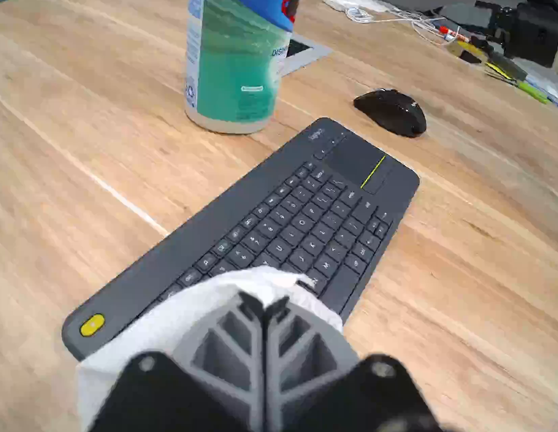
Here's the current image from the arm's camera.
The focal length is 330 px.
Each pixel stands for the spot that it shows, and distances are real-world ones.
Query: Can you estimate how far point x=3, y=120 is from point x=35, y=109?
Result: 3.6 centimetres.
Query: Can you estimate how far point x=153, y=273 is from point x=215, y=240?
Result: 5.1 centimetres.
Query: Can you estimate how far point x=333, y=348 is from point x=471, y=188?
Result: 39.5 centimetres.
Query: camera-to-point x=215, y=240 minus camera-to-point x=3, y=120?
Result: -6.3 centimetres.
